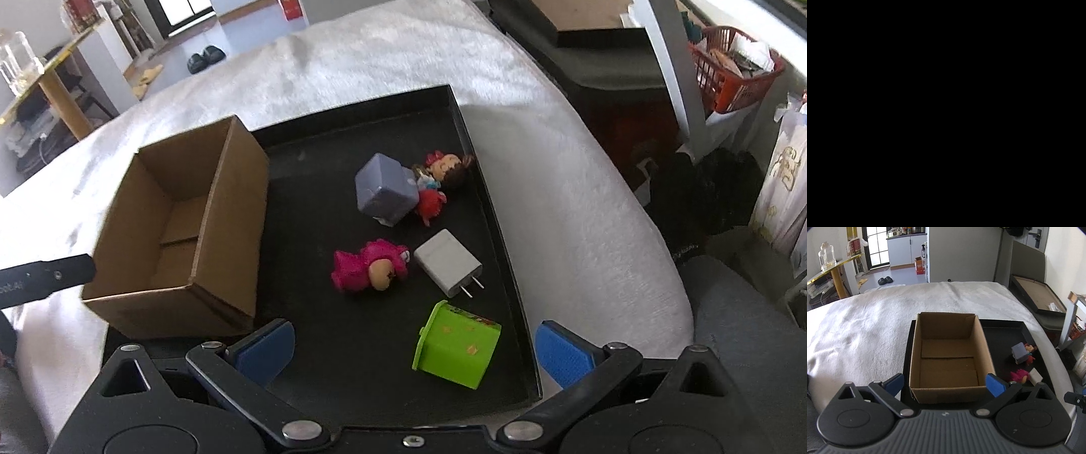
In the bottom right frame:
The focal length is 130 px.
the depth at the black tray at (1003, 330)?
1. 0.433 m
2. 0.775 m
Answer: 1. 0.433 m
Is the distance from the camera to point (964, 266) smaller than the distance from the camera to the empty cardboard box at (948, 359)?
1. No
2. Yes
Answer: 1. No
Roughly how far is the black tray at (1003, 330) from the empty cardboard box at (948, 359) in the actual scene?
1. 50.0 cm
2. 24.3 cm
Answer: 2. 24.3 cm
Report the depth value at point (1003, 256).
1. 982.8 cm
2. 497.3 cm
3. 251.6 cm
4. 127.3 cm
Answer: 4. 127.3 cm
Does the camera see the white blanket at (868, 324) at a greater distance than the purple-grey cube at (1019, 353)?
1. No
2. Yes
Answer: 2. Yes
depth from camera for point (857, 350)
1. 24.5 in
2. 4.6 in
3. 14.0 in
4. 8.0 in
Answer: 3. 14.0 in
